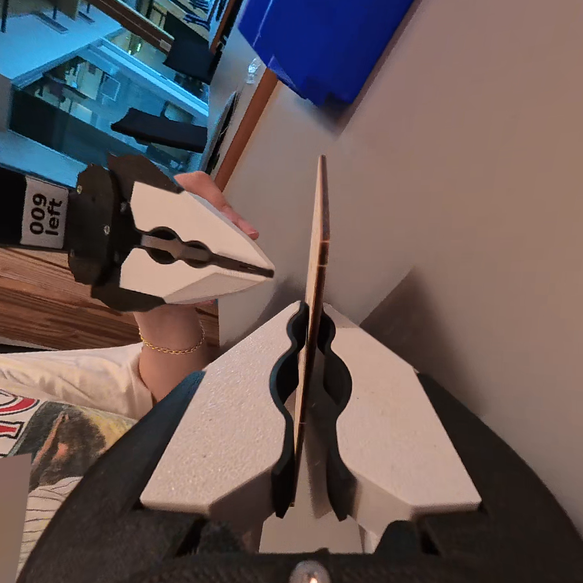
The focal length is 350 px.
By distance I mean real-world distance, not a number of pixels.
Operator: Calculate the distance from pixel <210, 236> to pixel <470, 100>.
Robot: 17.5 cm
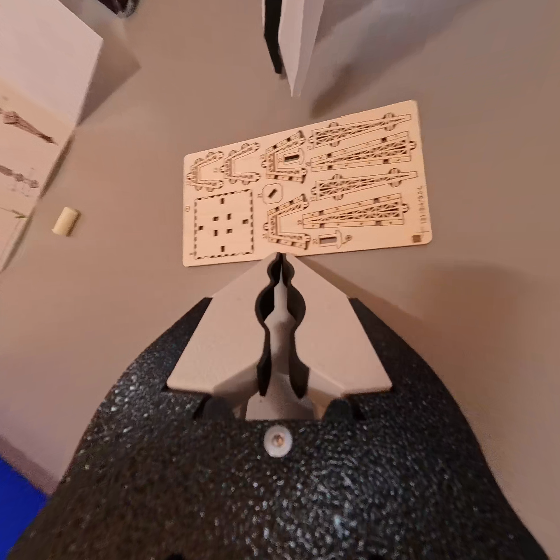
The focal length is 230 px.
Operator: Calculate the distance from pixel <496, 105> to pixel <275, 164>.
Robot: 13.2 cm
